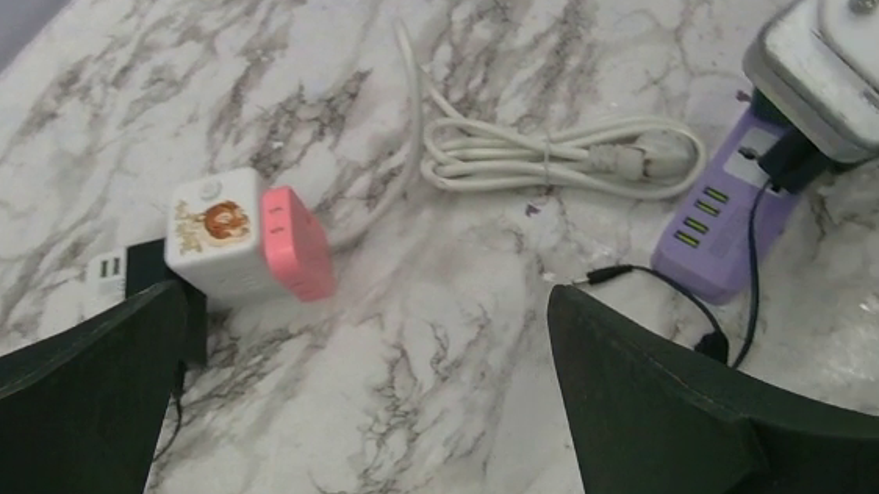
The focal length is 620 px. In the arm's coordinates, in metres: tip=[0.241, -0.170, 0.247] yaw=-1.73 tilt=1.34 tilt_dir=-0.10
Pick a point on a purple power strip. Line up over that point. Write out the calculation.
Purple power strip: at (703, 252)
Spot straight below the gripper: (484, 427)
Offset right in the picture: about 0.128 m
Offset up in the picture: about 0.082 m
Picture right, in the arm's axes = (cos(yaw), sin(yaw)) = (cos(-1.73), sin(-1.73)) = (-0.159, -0.987)
Picture up, in the arm's axes = (-sin(yaw), cos(yaw)) = (0.987, -0.159)
Move = offset right * picture right + offset up * picture up = 0.128 * (-0.159, -0.987) + 0.082 * (0.987, -0.159) = (0.061, -0.139) m
Goal = tip + move = (0.241, -0.170) + (0.061, -0.139) = (0.302, -0.309) m
Length of the move = sqrt(0.061^2 + (-0.139)^2) = 0.152 m
Lined up before moving (within 0.02 m)? 0.152 >= 0.02, so no
